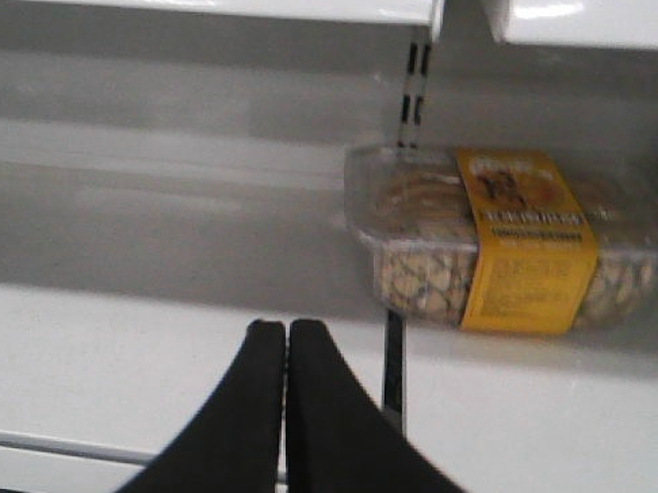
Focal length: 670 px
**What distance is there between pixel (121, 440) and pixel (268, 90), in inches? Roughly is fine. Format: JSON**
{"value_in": 14}

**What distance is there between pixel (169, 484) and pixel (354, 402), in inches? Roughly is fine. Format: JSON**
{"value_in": 1}

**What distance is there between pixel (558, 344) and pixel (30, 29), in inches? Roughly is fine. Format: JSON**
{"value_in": 21}

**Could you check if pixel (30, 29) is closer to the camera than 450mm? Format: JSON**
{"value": false}

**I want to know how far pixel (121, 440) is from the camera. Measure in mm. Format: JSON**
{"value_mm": 406}

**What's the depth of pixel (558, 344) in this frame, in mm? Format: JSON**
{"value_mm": 487}

